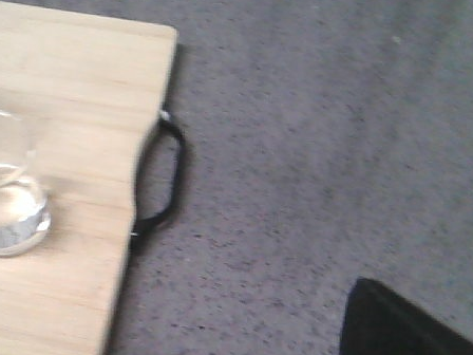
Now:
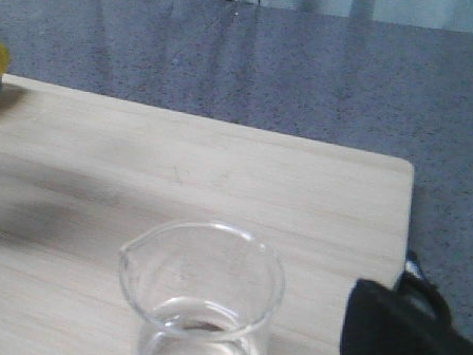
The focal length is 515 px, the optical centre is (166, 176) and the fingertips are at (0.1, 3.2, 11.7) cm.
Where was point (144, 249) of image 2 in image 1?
out of view
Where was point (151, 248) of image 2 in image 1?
out of view
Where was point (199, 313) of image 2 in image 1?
out of view
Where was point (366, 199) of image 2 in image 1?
[137, 64]
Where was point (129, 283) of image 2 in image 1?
out of view
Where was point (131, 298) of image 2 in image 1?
out of view
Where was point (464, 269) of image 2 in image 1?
[206, 110]
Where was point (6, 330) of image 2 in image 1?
out of view
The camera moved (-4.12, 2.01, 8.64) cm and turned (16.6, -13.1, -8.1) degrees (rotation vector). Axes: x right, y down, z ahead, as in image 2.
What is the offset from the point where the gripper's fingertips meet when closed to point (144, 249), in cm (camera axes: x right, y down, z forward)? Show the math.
Same point in image 1: out of view, so can't triangulate
Estimated depth ≈ 17.3 cm
Right of the camera = (x − centre x) × depth / focal length = (144 − 166) × 17.3 / 515 = -0.7 cm
Down from the camera = (y − centre y) × depth / focal length = (249 − 176) × 17.3 / 515 = 2.5 cm
Offset = (right, down, depth) − fingertips = (-0.7, 2.5, 17.3) − (0.1, 3.2, 11.7) = (-0.8, -0.7, 5.6) cm
Between the fingers? no
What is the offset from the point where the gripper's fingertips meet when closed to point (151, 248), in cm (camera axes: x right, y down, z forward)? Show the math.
Same point in image 1: out of view, so can't triangulate
Estimated depth ≈ 17.4 cm
Right of the camera = (x − centre x) × depth / focal length = (151 − 166) × 17.4 / 515 = -0.5 cm
Down from the camera = (y − centre y) × depth / focal length = (248 − 176) × 17.4 / 515 = 2.4 cm
Offset = (right, down, depth) − fingertips = (-0.5, 2.4, 17.4) − (0.1, 3.2, 11.7) = (-0.6, -0.8, 5.7) cm
Between the fingers? no
